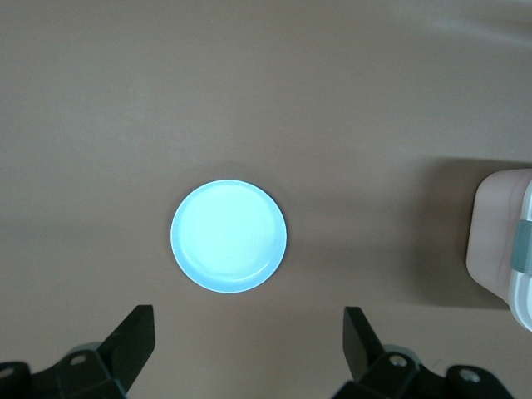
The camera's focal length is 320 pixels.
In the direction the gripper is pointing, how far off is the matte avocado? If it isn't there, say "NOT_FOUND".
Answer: NOT_FOUND
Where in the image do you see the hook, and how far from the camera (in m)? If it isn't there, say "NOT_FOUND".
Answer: NOT_FOUND
How far must I push the gripper forward so the fingertips line up with the white lidded box? If it isn't there, say "NOT_FOUND".
Answer: 0.277 meters
Can the camera see the blue plate right now? Write 1 for yes and 0 for no.
Answer: 1
